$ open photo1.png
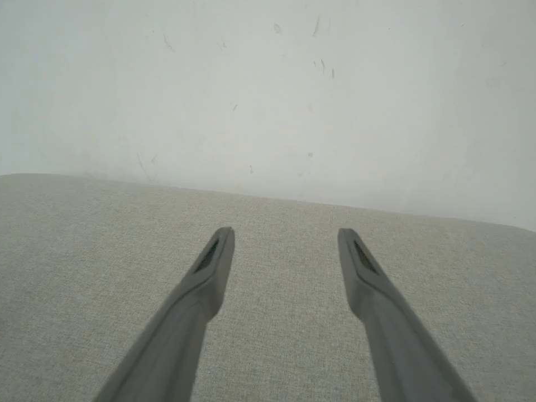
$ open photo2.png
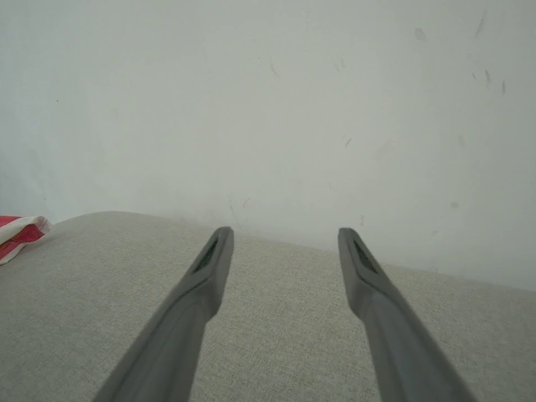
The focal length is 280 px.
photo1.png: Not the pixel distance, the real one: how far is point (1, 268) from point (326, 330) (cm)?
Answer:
about 36.2 cm
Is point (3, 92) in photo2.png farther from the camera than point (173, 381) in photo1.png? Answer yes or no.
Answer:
yes
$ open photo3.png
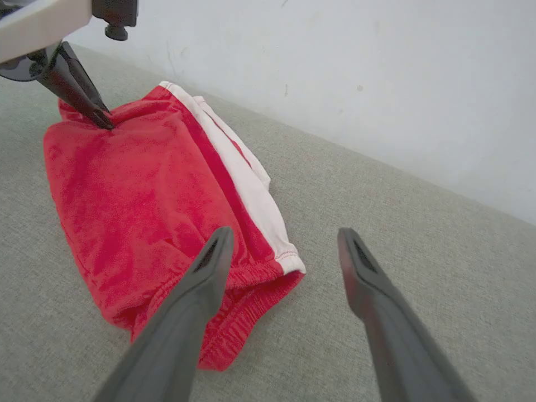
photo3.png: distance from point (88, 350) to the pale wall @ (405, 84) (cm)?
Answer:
about 47.7 cm
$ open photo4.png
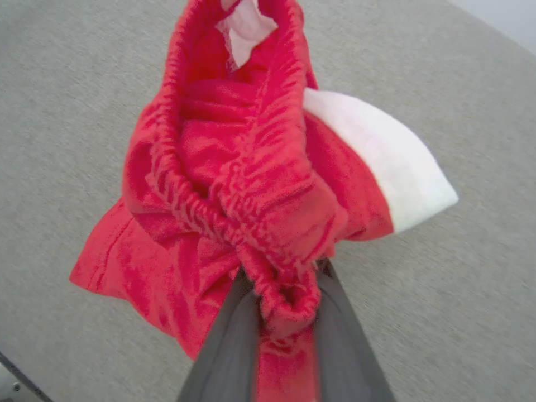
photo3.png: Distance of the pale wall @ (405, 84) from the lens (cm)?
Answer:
about 40.3 cm
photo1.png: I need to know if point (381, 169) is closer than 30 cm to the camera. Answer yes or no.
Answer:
no
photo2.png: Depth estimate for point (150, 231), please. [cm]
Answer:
about 44.5 cm
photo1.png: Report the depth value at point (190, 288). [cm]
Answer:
about 8.0 cm
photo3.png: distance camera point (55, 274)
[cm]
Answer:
about 19.2 cm
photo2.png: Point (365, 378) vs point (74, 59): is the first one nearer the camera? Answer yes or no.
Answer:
yes
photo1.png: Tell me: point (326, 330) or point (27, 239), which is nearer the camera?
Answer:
point (326, 330)
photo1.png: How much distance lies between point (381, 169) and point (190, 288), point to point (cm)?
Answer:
about 53.1 cm
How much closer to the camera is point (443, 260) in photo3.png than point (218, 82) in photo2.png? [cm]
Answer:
20.7 cm
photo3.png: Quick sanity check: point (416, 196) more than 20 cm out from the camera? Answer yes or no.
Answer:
yes
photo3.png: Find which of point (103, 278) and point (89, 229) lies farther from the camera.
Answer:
point (89, 229)
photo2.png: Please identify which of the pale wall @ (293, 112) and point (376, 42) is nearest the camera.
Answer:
point (376, 42)
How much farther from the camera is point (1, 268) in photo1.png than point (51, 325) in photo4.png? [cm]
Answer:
14.0 cm
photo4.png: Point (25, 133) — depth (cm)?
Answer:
about 19.5 cm
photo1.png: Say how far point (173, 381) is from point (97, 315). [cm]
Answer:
about 25.5 cm
